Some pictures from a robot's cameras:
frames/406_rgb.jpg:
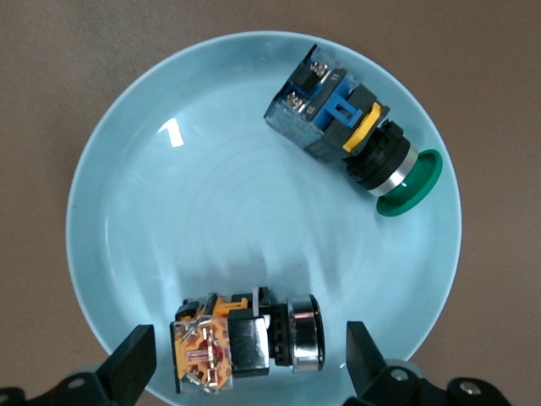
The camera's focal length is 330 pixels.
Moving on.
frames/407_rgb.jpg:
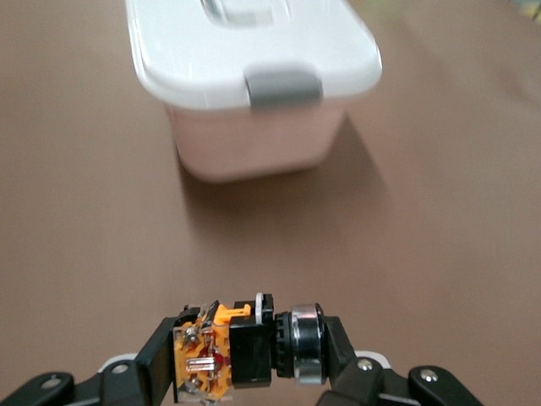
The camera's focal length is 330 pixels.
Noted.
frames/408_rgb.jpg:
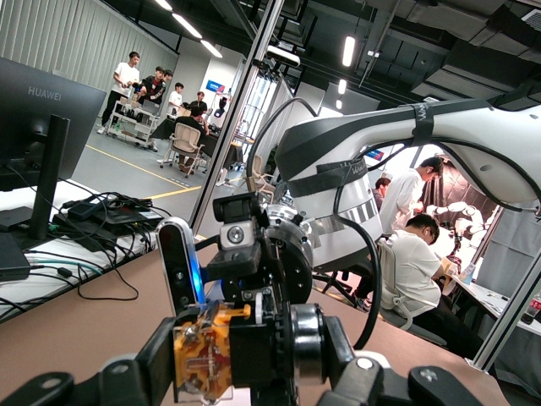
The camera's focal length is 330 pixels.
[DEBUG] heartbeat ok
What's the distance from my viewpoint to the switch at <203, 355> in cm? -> 13.9 cm
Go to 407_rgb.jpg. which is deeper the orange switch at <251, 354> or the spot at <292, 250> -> the spot at <292, 250>
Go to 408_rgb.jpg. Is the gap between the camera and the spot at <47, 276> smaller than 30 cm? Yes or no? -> no
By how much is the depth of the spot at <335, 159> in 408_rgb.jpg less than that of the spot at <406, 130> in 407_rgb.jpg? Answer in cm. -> 9.8 cm
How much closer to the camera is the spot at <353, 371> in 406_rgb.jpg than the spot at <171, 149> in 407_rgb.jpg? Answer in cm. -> 29.2 cm
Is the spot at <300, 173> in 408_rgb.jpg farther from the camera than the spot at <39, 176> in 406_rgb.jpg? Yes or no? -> yes
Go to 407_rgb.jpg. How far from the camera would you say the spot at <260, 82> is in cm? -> 27.8 cm
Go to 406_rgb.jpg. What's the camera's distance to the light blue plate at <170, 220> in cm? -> 16.2 cm
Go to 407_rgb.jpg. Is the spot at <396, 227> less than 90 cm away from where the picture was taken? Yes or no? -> yes
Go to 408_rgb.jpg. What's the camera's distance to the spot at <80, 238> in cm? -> 94.3 cm
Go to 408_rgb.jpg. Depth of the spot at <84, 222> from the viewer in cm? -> 99.7 cm
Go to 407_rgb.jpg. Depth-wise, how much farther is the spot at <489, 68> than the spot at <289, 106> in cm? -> 34.0 cm
